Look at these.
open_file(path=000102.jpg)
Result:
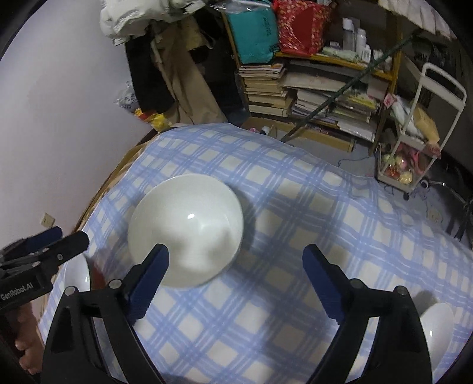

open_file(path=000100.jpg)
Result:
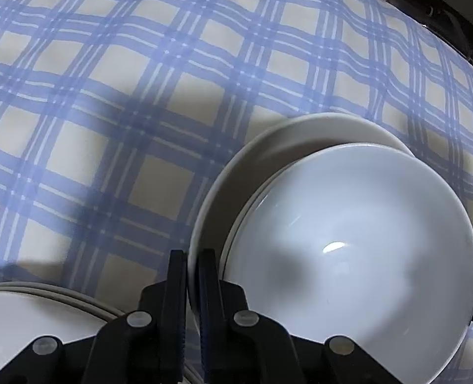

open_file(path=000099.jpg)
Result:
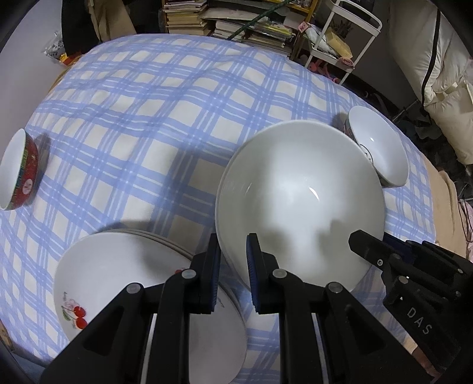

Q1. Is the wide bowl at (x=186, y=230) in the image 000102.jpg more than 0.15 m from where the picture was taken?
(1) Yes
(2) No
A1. 1

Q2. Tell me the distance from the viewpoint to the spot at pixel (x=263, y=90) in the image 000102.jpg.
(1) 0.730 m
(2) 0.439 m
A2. 1

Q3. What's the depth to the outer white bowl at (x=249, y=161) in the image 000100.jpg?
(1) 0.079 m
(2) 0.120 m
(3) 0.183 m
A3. 2

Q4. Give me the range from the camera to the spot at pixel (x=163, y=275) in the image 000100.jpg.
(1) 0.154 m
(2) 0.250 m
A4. 1

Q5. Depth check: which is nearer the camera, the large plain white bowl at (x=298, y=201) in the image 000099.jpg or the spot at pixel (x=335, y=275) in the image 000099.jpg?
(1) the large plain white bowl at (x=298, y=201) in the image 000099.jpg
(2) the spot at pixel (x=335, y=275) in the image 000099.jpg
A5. 2

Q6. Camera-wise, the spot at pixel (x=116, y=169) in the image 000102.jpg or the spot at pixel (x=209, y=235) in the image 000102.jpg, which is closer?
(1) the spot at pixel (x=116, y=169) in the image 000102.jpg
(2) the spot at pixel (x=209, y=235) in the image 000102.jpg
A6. 2

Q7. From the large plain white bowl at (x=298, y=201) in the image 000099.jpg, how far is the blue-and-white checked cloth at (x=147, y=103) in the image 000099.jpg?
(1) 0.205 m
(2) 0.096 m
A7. 1

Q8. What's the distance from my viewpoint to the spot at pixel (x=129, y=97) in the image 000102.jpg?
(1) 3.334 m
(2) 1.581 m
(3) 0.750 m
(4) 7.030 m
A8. 3

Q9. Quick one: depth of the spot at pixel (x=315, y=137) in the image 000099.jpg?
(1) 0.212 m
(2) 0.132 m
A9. 2

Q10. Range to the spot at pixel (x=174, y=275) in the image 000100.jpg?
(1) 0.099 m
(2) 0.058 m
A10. 1

